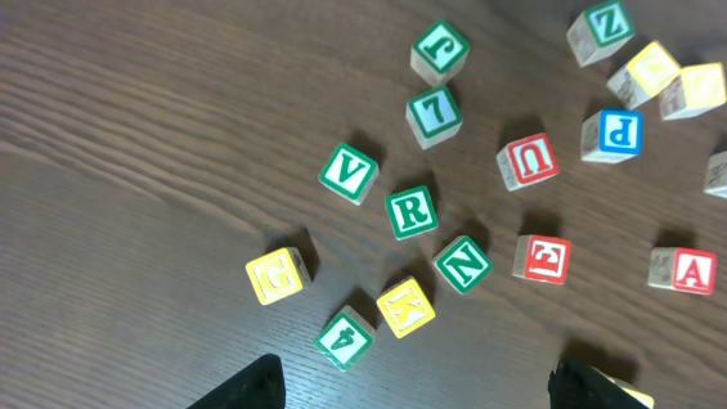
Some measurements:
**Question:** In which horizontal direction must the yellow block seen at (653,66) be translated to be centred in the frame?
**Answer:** Left

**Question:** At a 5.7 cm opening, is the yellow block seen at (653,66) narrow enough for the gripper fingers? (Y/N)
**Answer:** Y

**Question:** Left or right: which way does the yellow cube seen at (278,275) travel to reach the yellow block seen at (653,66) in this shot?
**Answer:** Right

